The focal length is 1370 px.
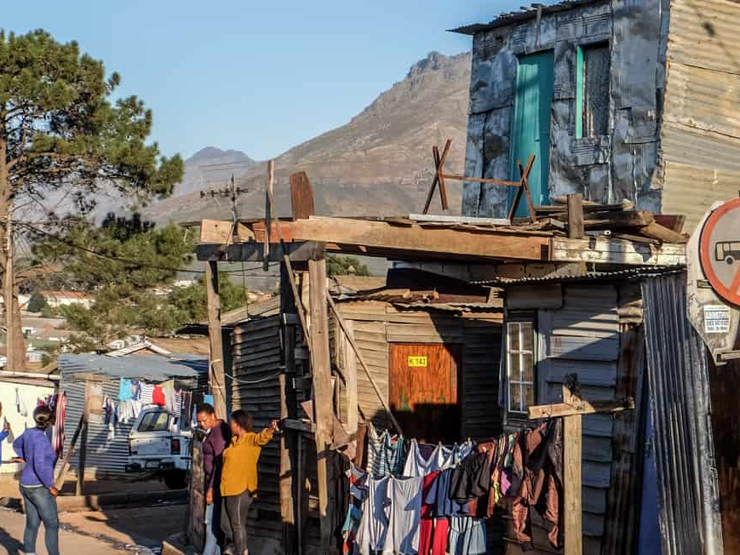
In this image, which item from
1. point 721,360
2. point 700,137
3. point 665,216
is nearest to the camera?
point 721,360

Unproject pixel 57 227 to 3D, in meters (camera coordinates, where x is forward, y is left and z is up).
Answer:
(47.48, 11.00, 1.75)

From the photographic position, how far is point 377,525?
44.3 ft

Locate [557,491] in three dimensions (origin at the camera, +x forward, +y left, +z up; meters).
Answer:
(11.65, -1.57, -1.80)

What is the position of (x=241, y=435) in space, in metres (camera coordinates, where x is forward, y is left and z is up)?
(15.58, 1.47, -1.81)

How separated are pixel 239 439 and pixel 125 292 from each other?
3331 cm

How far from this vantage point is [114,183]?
1872 inches

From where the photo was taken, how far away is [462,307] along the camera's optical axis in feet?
62.2

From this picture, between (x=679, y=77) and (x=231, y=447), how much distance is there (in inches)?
346

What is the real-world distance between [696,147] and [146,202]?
30.5m

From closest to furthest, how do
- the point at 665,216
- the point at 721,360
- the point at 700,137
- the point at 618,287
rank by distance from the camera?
the point at 721,360 → the point at 618,287 → the point at 665,216 → the point at 700,137

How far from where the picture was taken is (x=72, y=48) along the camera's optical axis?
153 feet

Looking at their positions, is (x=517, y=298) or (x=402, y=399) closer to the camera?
(x=517, y=298)

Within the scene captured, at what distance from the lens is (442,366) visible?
761 inches

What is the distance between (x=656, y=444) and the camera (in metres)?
11.9

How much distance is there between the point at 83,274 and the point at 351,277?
27905mm

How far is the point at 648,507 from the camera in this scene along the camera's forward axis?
41.6 feet

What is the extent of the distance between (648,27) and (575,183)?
255 cm

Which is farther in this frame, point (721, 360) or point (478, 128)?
point (478, 128)

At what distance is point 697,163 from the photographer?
20.1 m

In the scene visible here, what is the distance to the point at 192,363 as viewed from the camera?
3414 cm

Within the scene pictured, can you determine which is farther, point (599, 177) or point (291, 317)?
point (599, 177)

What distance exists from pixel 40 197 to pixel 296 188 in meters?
35.4
